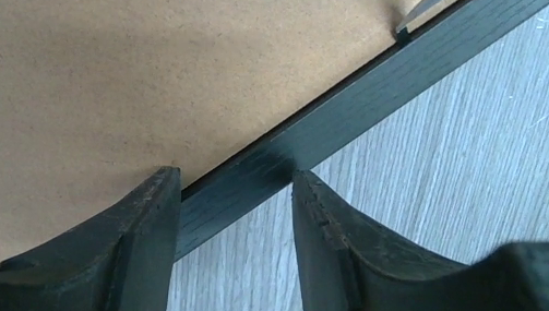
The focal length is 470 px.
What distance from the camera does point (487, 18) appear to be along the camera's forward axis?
169mm

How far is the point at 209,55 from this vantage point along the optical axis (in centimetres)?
15.2

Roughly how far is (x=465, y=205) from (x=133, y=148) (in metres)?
0.145

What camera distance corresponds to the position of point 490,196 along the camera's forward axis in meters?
0.217

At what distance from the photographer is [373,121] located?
0.578 feet

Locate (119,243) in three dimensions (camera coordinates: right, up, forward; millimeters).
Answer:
(-28, -16, 85)

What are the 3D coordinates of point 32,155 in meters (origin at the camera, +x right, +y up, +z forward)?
(-0.080, 0.000, 0.151)

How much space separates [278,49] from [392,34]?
4.1 cm

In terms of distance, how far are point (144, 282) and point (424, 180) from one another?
0.136 metres

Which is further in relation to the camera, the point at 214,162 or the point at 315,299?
the point at 214,162

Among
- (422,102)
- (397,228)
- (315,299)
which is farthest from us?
(397,228)

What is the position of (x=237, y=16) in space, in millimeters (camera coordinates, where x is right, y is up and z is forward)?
(-12, 45, 149)

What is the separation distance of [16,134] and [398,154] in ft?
0.464

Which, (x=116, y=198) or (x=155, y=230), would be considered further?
(x=116, y=198)

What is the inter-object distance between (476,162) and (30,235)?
0.179 meters

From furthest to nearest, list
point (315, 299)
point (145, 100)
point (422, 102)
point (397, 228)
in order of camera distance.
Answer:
point (397, 228) → point (422, 102) → point (145, 100) → point (315, 299)

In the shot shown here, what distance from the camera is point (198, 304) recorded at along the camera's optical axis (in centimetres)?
19.6

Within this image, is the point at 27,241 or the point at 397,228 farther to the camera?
the point at 397,228

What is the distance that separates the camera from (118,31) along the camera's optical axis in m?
0.142

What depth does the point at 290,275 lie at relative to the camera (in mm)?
203

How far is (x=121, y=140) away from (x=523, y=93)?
6.34 inches

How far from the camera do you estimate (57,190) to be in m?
0.158

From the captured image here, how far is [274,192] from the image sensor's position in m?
0.178
